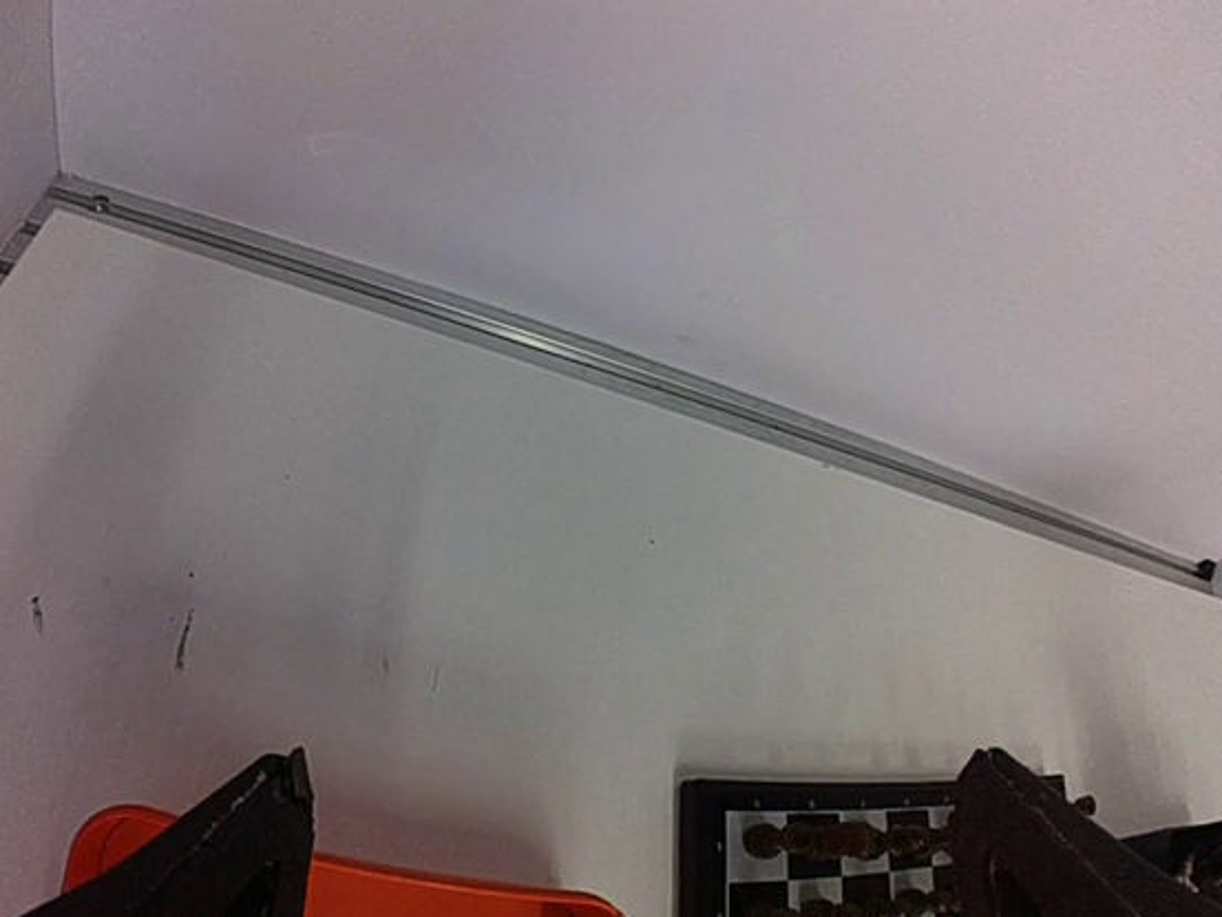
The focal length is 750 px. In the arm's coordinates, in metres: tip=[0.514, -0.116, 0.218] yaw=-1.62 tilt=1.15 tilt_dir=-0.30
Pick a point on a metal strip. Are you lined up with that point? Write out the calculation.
Metal strip: at (611, 359)
Where the gripper would land if it went straight down: (371, 854)
Offset right in the picture ≈ 0.094 m
Offset up in the picture ≈ 0.279 m
Picture right, in the arm's axes = (cos(yaw), sin(yaw)) = (cos(-1.62), sin(-1.62)) = (-0.049, -0.999)
Picture up, in the arm's axes = (-sin(yaw), cos(yaw)) = (0.999, -0.049)
Move = offset right × picture right + offset up × picture up = 0.094 × (-0.049, -0.999) + 0.279 × (0.999, -0.049) = (0.274, -0.108) m
New position = tip + move = (0.514, -0.116) + (0.274, -0.108) = (0.788, -0.224) m
Length of the move = √(0.274² + (-0.108)²) = 0.295 m
Lined up (within 0.02 m)? 0.295 ≥ 0.02, so no
